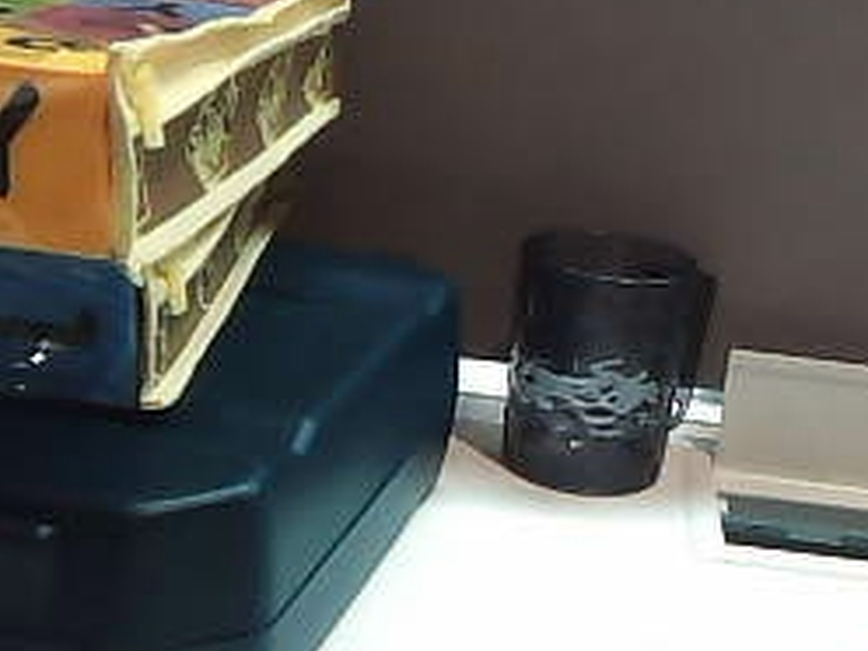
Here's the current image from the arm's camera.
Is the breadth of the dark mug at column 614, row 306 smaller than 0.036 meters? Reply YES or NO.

NO

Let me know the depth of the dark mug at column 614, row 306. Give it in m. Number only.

0.659

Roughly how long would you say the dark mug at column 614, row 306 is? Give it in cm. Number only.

11.8

